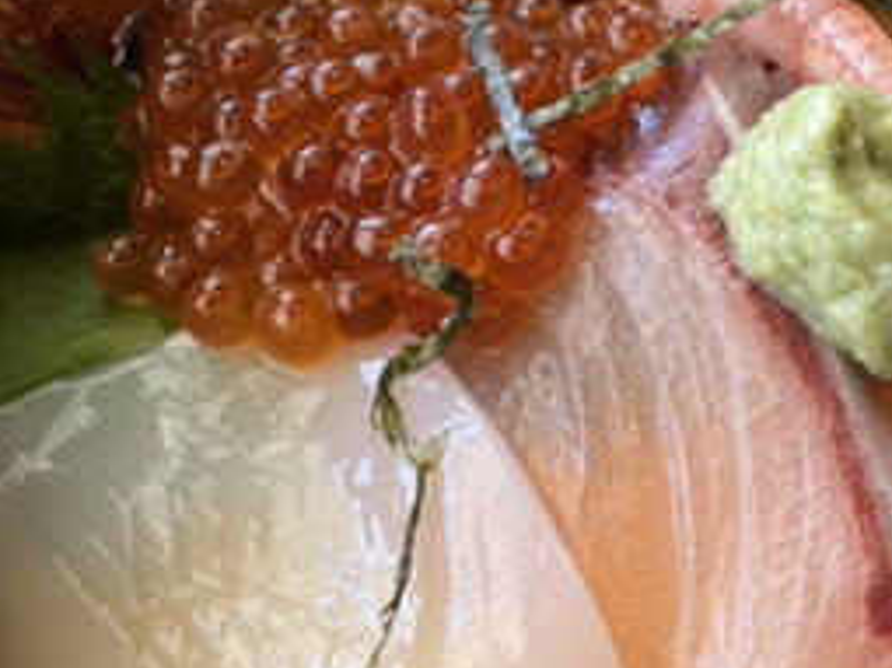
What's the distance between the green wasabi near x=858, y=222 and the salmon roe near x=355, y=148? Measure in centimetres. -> around 4.2 centimeters
